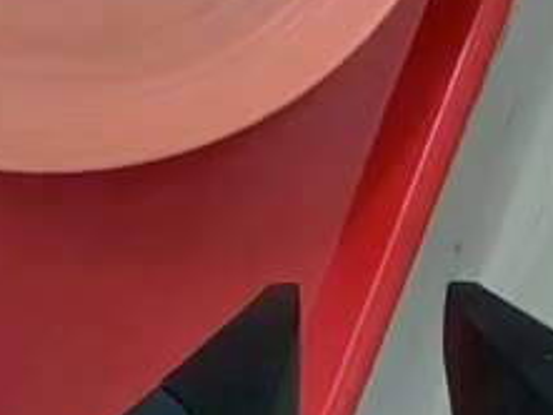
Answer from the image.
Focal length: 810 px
what depth is the point at column 446, row 111 at
(in cm) Round it. Don't use digits. Twenty-six centimetres
Does the point at column 474, row 88 appear deeper in the image than the point at column 461, row 301? Yes
Is the point at column 516, row 141 in excess of 50 centimetres from the lens? No
Tell me the distance from the viewpoint to the point at column 6, row 151. (in cm) Round it. Don't use digits. Twenty-three centimetres
between the point at column 248, row 358 and the point at column 63, row 203 which is further from camera The point at column 63, row 203
